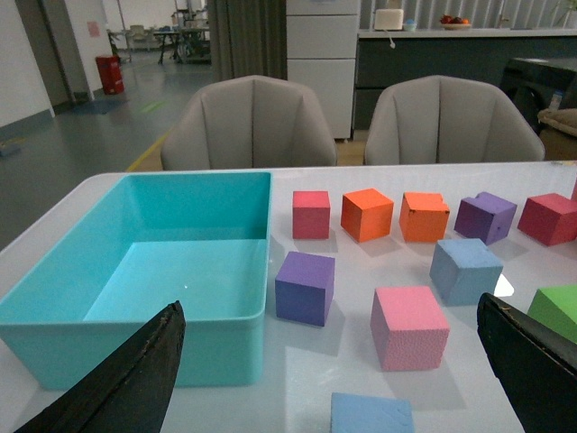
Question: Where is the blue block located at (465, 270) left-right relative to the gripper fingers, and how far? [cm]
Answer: That's 19.9 cm right.

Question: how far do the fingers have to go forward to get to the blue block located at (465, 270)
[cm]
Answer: Around 25.6 cm to go.

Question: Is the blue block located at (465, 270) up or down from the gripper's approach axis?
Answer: It's down in the gripper's frame.

